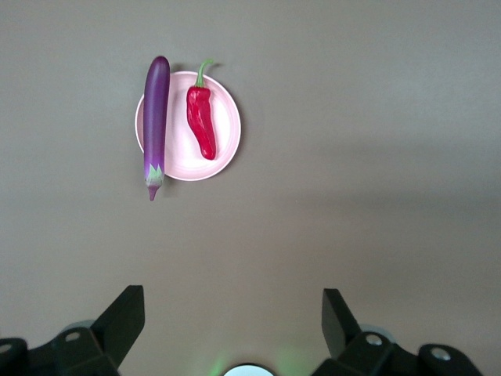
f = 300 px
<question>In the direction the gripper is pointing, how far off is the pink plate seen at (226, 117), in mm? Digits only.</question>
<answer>417</answer>
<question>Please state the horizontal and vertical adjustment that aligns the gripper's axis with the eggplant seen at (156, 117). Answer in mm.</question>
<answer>156 to the left and 156 up</answer>
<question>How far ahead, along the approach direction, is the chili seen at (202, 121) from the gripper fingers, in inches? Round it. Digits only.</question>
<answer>15</answer>
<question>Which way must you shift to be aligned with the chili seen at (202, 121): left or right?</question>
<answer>left</answer>
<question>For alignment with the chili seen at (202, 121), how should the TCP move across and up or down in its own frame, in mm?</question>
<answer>81 to the left and 154 up</answer>
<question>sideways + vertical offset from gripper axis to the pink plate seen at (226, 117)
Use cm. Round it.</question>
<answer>4 to the left and 16 up</answer>
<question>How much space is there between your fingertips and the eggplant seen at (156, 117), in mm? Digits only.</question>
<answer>431</answer>
